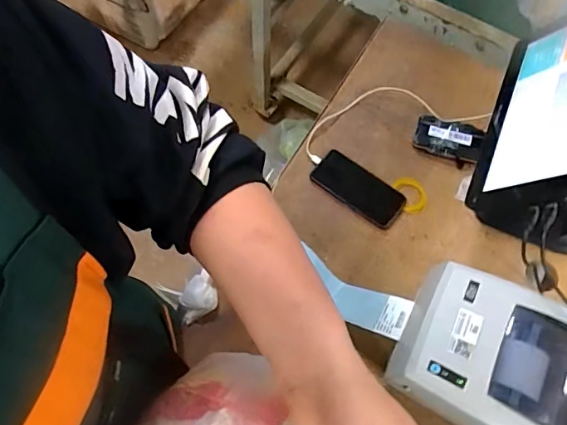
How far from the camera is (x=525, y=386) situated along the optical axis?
58.5cm

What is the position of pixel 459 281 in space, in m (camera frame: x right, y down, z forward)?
(0.231, 0.091, 0.618)

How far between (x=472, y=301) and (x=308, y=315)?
1.171ft

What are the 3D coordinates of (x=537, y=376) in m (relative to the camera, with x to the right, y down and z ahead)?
(0.320, 0.206, 0.592)

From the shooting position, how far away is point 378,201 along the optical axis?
2.611 feet

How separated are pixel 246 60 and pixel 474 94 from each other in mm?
1216

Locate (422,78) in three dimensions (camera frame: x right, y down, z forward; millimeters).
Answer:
(263, -253, 888)

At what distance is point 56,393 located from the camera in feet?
0.896

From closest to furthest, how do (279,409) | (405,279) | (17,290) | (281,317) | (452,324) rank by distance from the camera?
(17,290)
(281,317)
(279,409)
(452,324)
(405,279)

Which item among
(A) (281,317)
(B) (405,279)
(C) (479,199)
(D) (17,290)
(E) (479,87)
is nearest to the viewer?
(D) (17,290)

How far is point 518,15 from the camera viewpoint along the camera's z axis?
975 millimetres

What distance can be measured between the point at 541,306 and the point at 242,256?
1.423ft

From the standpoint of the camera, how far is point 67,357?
28.2cm

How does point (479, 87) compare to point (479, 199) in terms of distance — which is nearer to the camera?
point (479, 199)

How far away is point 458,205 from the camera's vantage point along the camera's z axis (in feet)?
2.644

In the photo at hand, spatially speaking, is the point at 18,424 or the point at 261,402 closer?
the point at 18,424

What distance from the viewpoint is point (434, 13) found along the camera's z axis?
962 millimetres

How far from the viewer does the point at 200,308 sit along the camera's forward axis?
2.389 ft

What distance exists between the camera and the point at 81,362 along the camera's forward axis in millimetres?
294

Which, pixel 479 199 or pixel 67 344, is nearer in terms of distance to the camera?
pixel 67 344

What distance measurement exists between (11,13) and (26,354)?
0.178 meters

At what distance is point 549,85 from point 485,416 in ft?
1.546

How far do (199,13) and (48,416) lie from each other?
1790mm
